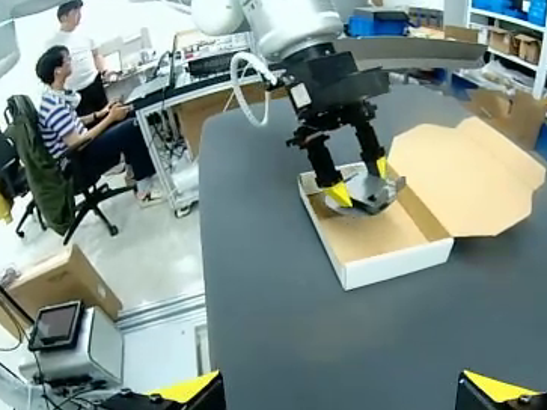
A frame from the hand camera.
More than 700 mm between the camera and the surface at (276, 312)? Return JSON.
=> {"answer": false}
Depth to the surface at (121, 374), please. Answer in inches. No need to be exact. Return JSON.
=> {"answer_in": 39}
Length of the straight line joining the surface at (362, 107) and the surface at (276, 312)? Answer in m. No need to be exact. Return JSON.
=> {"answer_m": 0.26}
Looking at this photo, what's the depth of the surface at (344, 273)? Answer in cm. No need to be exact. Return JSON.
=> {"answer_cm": 33}
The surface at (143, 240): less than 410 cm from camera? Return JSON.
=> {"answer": true}
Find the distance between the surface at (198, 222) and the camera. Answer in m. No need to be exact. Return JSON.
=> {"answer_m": 1.75}
